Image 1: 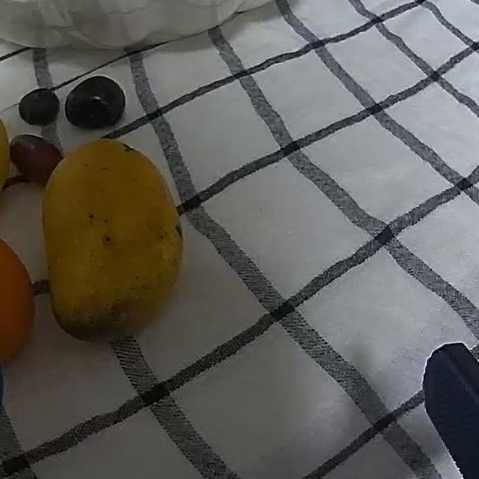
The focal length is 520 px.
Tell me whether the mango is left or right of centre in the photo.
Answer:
left
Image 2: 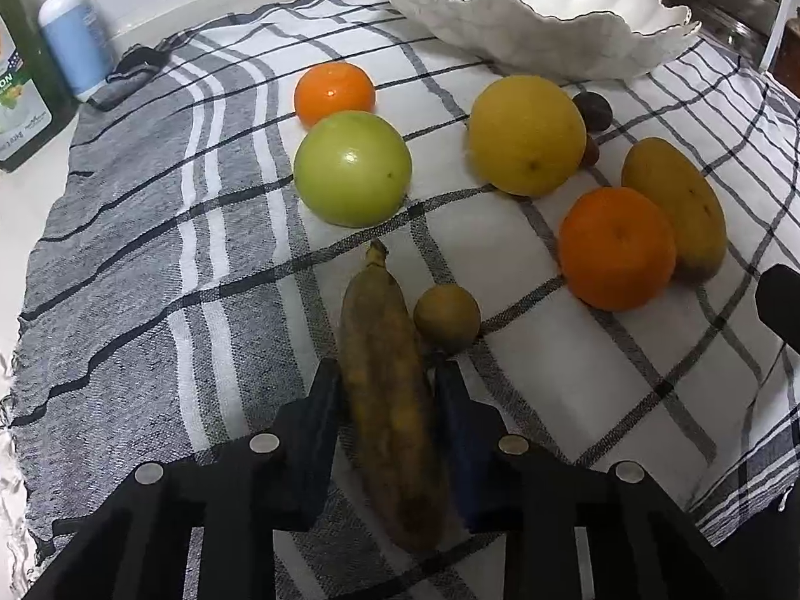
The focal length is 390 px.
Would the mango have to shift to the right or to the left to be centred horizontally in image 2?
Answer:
left
